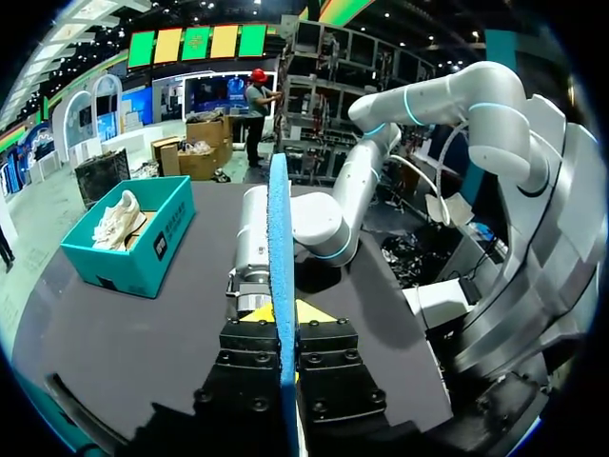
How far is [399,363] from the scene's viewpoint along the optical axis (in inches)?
11.95

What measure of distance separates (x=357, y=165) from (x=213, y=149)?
2641 millimetres

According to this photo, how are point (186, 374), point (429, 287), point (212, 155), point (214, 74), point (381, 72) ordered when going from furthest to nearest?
point (214, 74) > point (212, 155) > point (381, 72) > point (429, 287) > point (186, 374)

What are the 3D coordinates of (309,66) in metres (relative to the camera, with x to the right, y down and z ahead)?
(0.137, -1.787, 1.701)

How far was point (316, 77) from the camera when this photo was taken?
169.0 centimetres

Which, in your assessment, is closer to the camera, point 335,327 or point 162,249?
point 335,327

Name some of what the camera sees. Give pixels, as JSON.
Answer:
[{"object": "insole", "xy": [281, 248]}]

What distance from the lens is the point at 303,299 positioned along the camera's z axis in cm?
42.8

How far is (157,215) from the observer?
0.379 meters

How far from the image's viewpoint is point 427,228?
215.7 centimetres

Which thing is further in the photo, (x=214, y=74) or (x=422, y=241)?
(x=214, y=74)

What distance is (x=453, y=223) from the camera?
152.6cm

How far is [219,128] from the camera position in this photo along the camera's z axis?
8.256 feet

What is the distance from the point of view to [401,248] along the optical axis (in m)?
1.633

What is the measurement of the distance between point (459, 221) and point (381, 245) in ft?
2.793

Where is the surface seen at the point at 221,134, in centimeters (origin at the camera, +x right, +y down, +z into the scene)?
(-114.9, -140.4, 266.5)

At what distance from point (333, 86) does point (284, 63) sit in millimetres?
636

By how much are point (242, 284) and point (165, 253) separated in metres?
0.285
